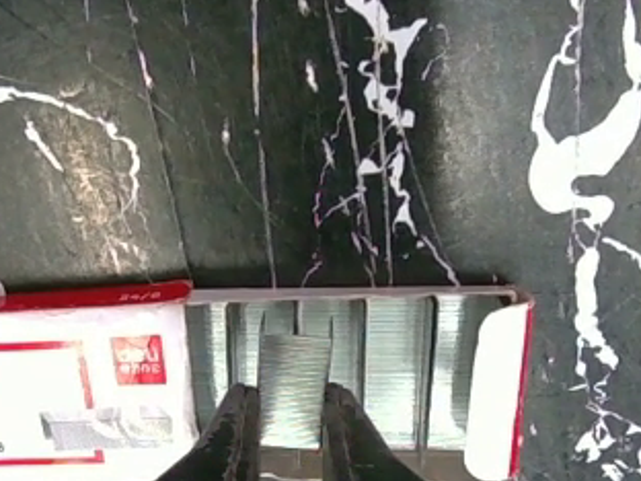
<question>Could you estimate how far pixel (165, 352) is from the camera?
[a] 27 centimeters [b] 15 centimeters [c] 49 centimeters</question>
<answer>b</answer>
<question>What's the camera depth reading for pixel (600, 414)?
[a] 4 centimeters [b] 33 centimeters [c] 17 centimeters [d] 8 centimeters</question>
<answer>c</answer>
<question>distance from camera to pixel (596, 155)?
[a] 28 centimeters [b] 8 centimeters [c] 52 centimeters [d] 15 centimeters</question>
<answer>d</answer>
